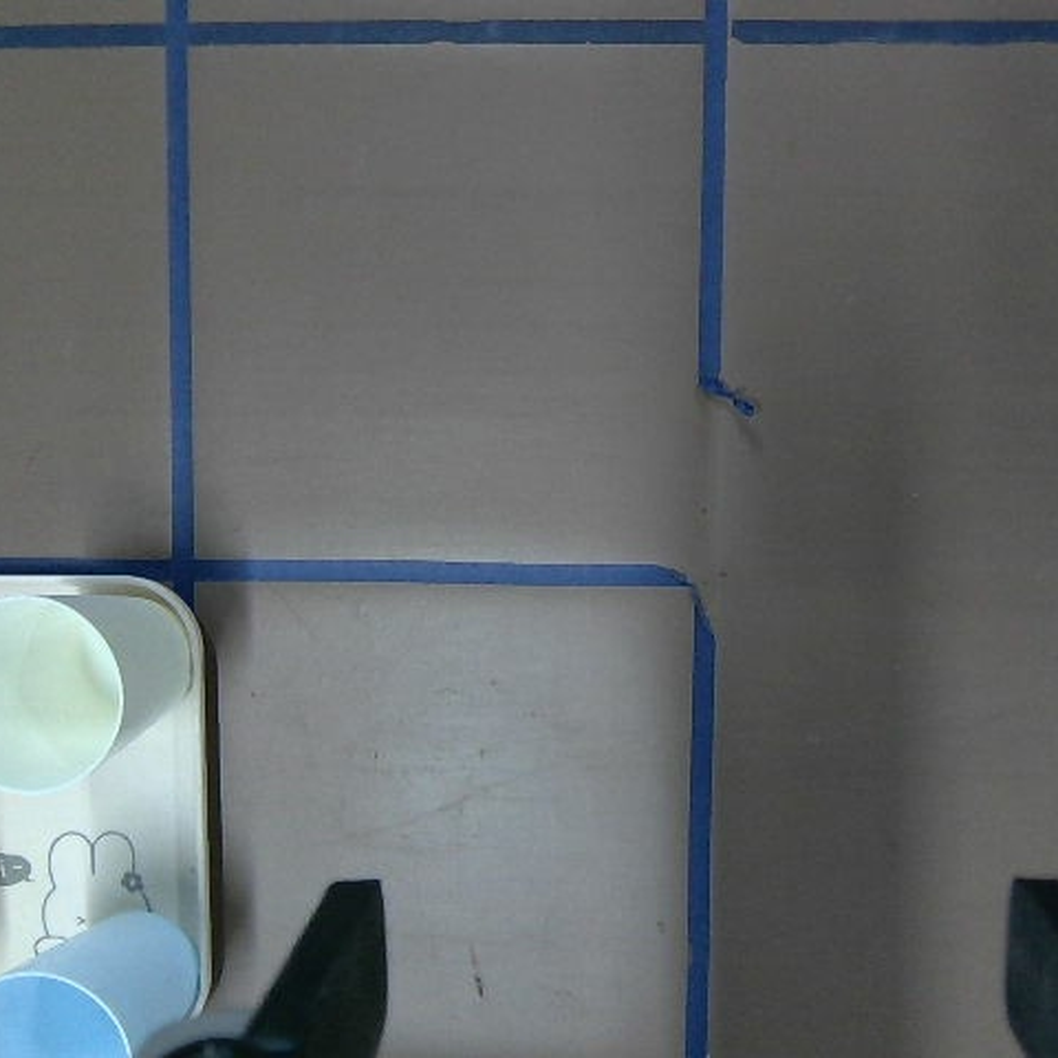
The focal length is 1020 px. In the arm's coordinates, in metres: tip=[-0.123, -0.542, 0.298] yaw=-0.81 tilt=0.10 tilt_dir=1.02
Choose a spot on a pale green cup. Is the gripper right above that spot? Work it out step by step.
Pale green cup: pixel (25, 697)
Spot straight below the gripper: (679, 649)
Error right in the picture ≈ -0.283 m
Error up in the picture ≈ -0.011 m
Picture right, in the arm's axes = (cos(yaw), sin(yaw)) = (cos(-0.81), sin(-0.81)) = (0.689, -0.724)
Picture up, in the arm's axes = (-sin(yaw), cos(yaw)) = (0.724, 0.689)
Move = error right * picture right + error up * picture up = -0.283 * (0.689, -0.724) + (-0.011) * (0.724, 0.689) = (-0.203, 0.197) m
New position = tip + move = (-0.123, -0.542) + (-0.203, 0.197) = (-0.326, -0.345) m
Length of the move = sqrt((-0.203)^2 + 0.197^2) = 0.283 m
Lined up (within 0.02 m)? 0.283 >= 0.02, so no
